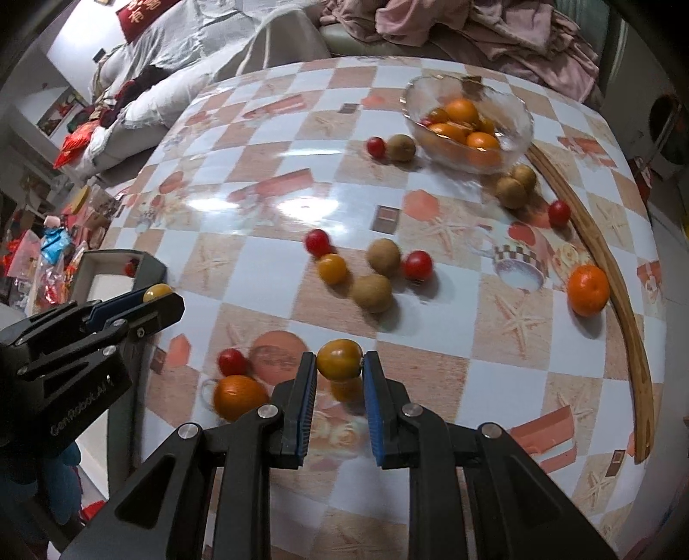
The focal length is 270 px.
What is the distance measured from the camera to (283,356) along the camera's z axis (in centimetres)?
18.7

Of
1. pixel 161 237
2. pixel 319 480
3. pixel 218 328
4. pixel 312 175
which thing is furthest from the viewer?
pixel 161 237

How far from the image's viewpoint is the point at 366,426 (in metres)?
0.159

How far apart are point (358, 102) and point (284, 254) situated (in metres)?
0.222

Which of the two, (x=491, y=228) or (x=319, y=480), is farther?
(x=491, y=228)

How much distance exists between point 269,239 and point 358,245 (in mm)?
78

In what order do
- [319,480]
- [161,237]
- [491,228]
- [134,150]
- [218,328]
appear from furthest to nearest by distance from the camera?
1. [134,150]
2. [161,237]
3. [218,328]
4. [491,228]
5. [319,480]

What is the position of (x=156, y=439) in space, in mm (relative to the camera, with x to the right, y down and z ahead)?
(-178, 142, 185)

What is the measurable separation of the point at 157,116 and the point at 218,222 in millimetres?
1384

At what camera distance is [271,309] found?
0.201 m

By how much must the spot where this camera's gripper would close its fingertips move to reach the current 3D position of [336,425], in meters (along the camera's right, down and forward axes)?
(-0.002, 0.052, 0.034)

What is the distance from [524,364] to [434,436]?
0.444 feet

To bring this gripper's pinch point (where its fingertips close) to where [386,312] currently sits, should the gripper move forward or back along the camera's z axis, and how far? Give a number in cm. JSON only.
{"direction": "forward", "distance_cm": 5.2}

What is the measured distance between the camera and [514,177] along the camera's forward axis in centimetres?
17.3

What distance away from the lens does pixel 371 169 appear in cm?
22.4

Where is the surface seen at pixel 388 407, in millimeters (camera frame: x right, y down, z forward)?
(16, 36, 79)

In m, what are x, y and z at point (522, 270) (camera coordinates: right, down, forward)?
(0.141, -0.018, 0.167)

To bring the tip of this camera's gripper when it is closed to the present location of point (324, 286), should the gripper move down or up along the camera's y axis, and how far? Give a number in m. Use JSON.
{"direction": "up", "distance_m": 0.042}

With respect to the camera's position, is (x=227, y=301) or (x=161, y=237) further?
(x=161, y=237)

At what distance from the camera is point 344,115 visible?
0.854ft

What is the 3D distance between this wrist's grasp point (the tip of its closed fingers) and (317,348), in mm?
57

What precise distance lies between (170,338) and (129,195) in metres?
0.313

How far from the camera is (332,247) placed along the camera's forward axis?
0.676 feet

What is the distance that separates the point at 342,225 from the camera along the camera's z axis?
0.211m

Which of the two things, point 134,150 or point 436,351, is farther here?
point 134,150

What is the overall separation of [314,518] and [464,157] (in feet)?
0.973

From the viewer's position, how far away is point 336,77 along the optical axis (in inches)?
11.65
